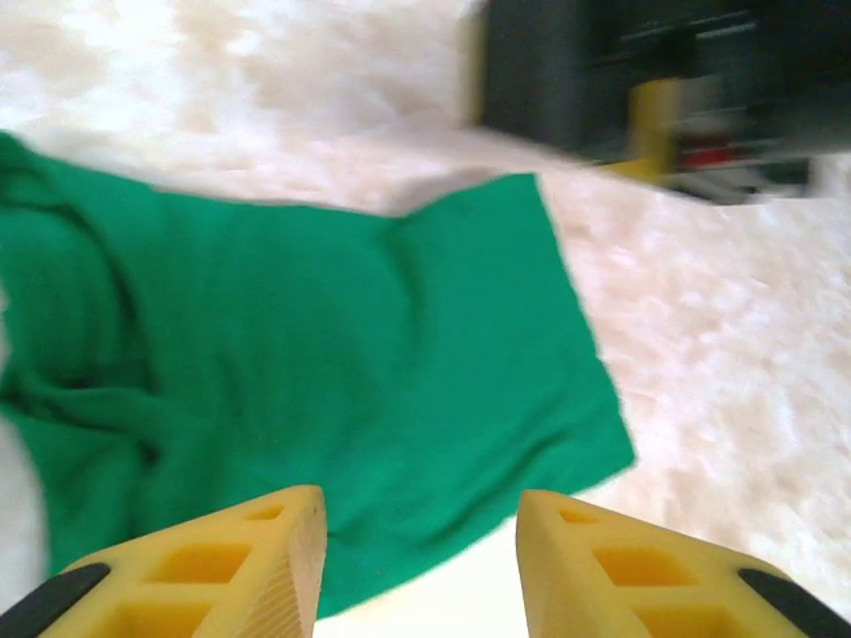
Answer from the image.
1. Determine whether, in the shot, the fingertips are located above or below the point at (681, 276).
below
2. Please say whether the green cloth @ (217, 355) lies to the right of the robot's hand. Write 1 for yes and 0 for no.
0
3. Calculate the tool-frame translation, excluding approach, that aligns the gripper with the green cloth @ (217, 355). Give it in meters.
left by 0.087 m, then down by 0.039 m
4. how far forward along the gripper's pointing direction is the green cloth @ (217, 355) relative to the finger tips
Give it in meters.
0.126 m
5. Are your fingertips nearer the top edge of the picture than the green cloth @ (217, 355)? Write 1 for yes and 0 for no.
0
